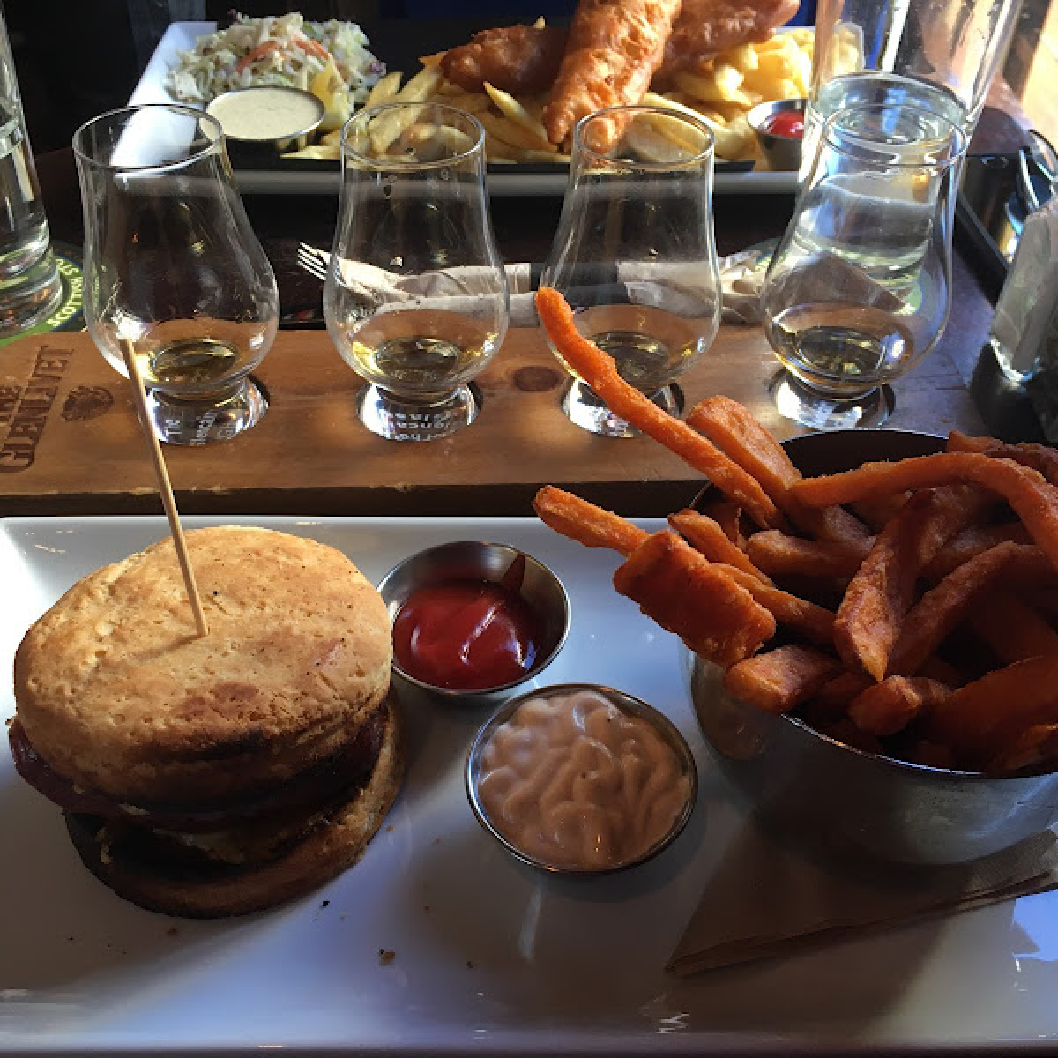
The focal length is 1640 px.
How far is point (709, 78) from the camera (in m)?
0.757
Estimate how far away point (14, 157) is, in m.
0.620
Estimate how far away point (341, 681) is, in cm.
44.6
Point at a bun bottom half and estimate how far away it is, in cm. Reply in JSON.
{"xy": [249, 877], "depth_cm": 44.5}
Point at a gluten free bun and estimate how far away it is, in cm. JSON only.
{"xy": [212, 720], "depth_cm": 43.1}
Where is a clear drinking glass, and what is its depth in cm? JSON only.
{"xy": [173, 267], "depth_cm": 55.5}
